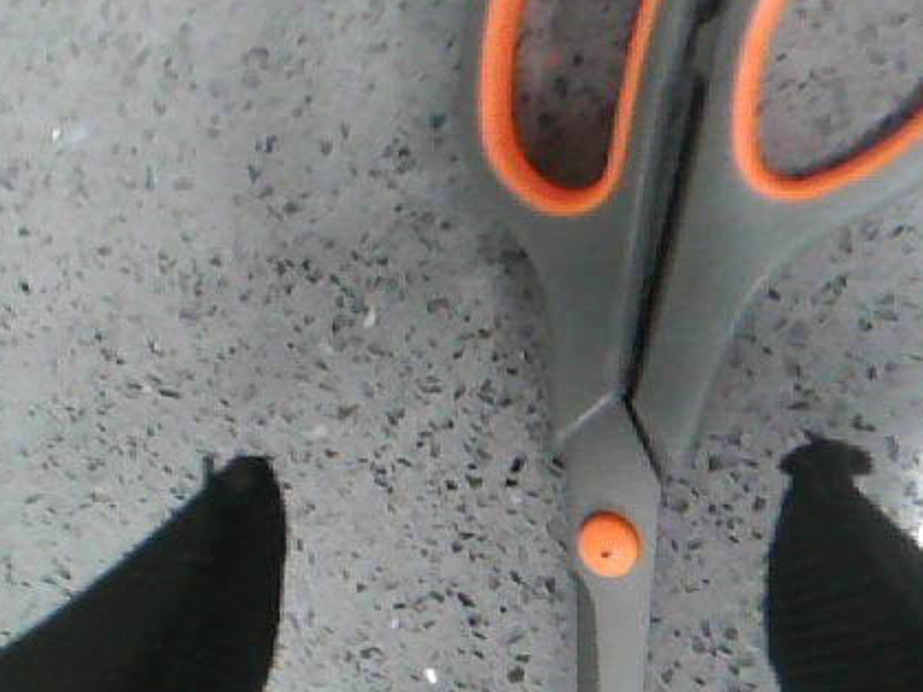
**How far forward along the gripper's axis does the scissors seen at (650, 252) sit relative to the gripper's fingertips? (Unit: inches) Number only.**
2.3

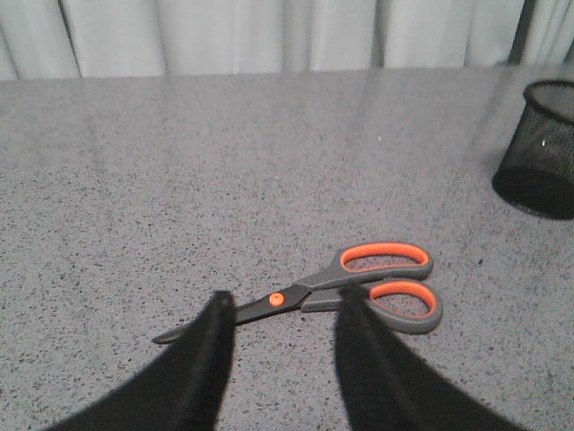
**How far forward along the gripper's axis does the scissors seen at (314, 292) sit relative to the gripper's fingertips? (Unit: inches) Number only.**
6.5

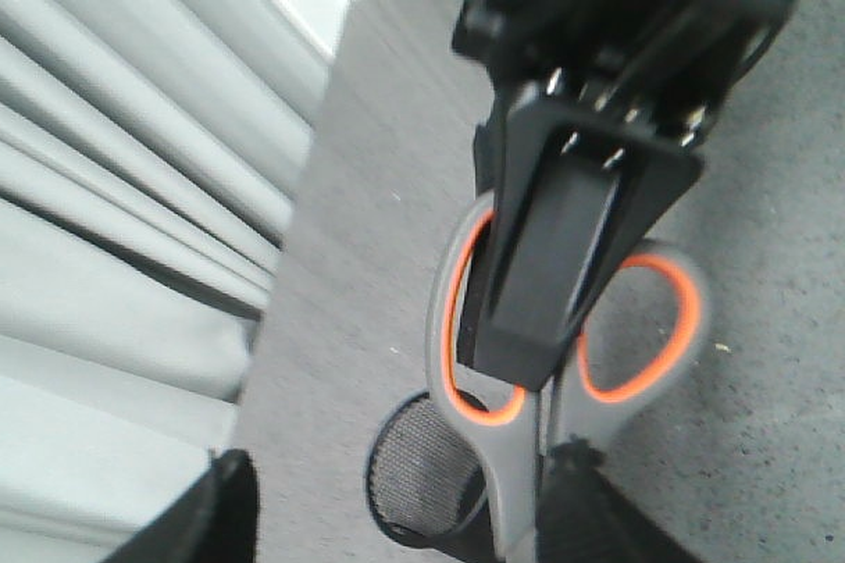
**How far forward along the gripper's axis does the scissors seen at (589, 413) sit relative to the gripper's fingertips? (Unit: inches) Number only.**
3.0

